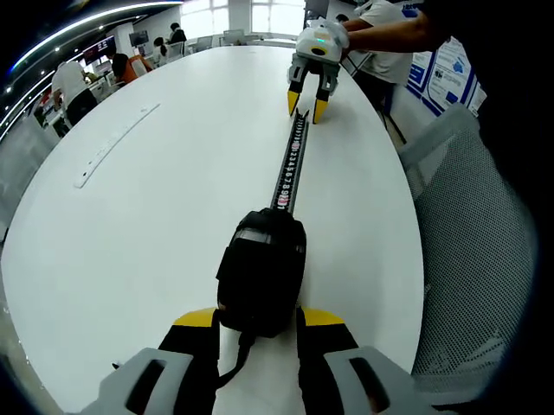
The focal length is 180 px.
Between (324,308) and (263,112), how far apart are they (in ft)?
1.125

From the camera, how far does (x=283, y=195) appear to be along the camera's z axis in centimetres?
21.6

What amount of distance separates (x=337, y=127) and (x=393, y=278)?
0.285 m

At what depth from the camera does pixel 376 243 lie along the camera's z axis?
190 millimetres

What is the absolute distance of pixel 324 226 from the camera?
0.198 m

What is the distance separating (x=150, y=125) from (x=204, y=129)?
0.155 meters

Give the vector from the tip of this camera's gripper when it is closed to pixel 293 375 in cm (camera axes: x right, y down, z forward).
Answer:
(2.2, 8.4, 0.7)

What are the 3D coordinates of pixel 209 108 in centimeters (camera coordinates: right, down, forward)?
(-12.2, -24.1, 33.1)

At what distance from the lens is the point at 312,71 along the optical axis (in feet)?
0.873

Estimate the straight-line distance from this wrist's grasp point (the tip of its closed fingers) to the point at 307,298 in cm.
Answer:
5.9

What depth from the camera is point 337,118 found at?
0.327m

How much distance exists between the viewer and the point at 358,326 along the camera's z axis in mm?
145

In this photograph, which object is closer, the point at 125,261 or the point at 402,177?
the point at 125,261

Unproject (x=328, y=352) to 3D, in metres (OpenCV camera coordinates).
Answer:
(0.026, 0.056, 0.060)

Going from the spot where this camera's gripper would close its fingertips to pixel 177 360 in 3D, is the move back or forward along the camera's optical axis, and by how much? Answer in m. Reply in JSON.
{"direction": "back", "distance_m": 0.066}

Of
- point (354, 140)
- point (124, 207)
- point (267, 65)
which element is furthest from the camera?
point (267, 65)

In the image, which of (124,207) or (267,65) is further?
(267,65)

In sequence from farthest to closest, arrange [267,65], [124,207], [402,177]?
[267,65] > [402,177] > [124,207]

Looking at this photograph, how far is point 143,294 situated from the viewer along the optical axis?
15.1cm

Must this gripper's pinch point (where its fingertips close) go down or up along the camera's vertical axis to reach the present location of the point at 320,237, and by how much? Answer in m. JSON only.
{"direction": "up", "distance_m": 0.040}

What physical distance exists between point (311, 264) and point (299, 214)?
0.189 ft

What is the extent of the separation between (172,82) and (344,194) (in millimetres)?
706

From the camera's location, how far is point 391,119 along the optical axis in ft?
6.506

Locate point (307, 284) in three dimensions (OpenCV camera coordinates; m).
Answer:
(0.040, 0.062, 0.168)

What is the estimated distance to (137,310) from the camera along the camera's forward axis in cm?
14.2

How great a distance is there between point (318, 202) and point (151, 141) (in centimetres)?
31.6

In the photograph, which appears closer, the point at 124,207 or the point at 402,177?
the point at 124,207
